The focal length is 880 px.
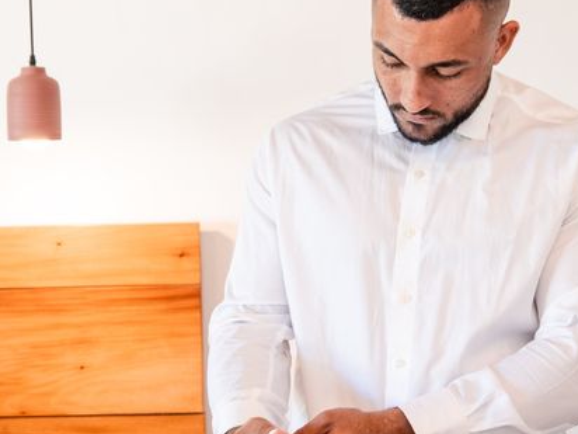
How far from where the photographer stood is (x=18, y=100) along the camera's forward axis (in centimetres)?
173

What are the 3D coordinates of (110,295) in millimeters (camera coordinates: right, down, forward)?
(-415, 182, 2026)

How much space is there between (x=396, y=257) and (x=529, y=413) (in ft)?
0.88

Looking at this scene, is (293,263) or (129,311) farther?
(129,311)

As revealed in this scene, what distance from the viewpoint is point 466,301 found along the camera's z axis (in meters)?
1.19

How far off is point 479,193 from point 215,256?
3.24 feet

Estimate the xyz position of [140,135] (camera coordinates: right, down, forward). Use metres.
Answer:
(-0.35, -0.19, 2.05)

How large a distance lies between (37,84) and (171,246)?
0.50 m

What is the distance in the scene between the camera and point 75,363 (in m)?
2.04

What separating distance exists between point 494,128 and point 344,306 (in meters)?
0.33

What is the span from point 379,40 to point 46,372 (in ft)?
4.28

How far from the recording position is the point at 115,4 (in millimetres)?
2020

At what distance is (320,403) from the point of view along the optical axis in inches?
49.8

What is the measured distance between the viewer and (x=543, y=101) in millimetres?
1281

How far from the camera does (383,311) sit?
1212 mm

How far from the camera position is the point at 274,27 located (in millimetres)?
2035

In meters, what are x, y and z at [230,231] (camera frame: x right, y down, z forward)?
(-0.14, 0.03, 2.09)

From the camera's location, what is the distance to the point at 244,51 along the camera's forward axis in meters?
2.04

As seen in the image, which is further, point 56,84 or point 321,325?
point 56,84

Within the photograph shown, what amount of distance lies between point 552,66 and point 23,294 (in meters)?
1.34

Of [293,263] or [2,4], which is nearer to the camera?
[293,263]
